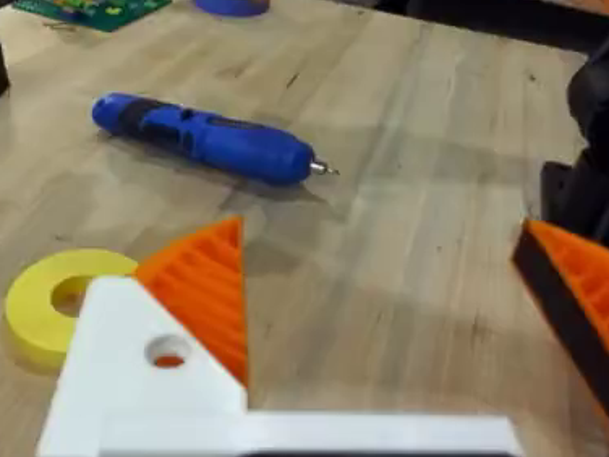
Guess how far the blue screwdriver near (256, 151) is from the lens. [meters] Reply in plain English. Along the camera's viewing axis, the blue screwdriver near (256, 151) is 0.486 m out.
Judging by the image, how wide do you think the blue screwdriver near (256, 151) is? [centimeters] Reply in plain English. From the image, the width of the blue screwdriver near (256, 151) is estimated at 4.1 cm.
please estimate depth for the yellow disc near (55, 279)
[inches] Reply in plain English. Measured from the camera, the yellow disc near (55, 279) is 14.7 in away.
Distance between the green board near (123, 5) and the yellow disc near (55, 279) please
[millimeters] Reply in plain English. Taking depth into account, the green board near (123, 5) and the yellow disc near (55, 279) are 569 mm apart.
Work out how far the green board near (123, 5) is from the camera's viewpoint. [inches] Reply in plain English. Seen from the camera, the green board near (123, 5) lies at a depth of 32.8 in.
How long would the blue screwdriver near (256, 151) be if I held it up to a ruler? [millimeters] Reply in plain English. Along its longest axis, the blue screwdriver near (256, 151) measures 225 mm.
